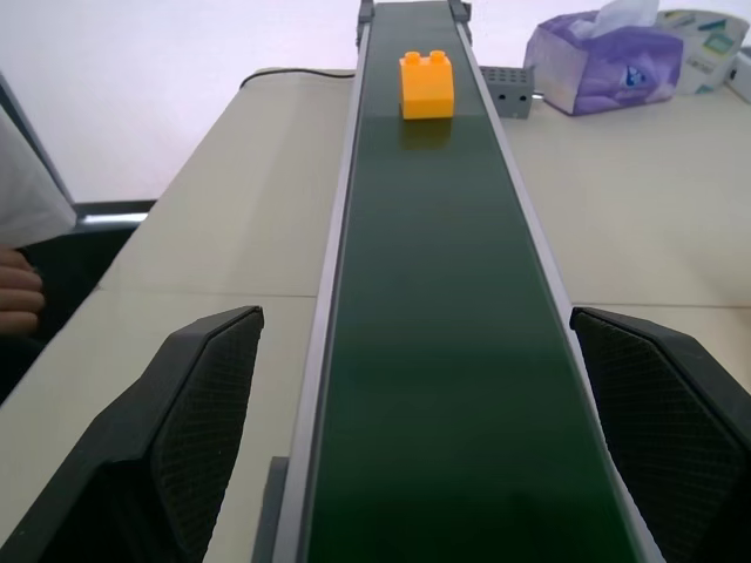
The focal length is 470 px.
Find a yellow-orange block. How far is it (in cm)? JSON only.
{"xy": [426, 75], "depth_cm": 27.4}
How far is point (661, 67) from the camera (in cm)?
45.5
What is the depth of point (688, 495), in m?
0.066
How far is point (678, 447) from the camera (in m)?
0.068
